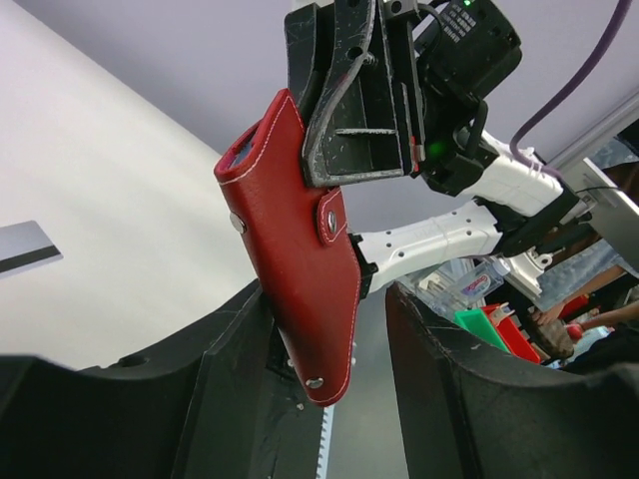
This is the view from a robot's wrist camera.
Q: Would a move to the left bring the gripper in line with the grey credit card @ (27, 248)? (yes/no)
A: Yes
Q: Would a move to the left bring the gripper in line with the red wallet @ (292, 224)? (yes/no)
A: Yes
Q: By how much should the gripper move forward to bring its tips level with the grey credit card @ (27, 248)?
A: 15.7 cm
